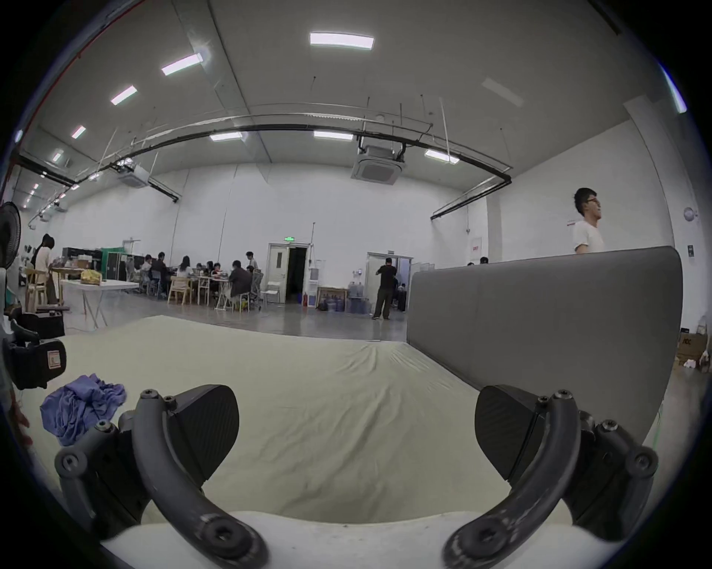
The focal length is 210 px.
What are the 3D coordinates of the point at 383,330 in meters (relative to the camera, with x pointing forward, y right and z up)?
(4.442, 0.605, -0.990)

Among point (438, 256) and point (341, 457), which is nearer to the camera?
point (341, 457)

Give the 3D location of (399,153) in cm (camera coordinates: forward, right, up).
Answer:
(357.5, 86.5, 257.2)

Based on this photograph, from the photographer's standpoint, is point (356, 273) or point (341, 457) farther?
point (356, 273)

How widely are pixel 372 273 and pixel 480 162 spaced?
195.67 inches

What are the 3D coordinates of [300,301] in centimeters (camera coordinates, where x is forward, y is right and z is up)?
(741.6, -201.0, -60.2)

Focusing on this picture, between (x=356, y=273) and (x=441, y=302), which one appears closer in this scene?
(x=441, y=302)

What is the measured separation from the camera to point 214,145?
16.924 ft

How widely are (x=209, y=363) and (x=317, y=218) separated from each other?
701.5 centimetres

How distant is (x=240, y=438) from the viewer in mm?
360

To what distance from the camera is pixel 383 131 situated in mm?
4780

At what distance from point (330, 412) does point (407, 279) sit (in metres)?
7.58

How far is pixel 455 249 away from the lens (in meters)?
7.92

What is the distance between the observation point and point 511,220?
246.48 inches

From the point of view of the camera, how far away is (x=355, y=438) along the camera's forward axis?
43.8 cm

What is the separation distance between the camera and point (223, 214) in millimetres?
6593

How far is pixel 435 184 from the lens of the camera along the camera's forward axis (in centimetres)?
782.1

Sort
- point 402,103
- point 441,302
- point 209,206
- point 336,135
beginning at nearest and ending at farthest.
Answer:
point 441,302 → point 402,103 → point 336,135 → point 209,206

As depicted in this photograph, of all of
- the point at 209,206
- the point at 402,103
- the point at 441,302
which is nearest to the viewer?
the point at 441,302

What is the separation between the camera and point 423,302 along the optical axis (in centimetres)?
126.0

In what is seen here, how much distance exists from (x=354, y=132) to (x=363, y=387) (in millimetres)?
4153

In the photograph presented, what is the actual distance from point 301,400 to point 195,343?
2.445 ft

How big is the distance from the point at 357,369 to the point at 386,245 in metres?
6.96
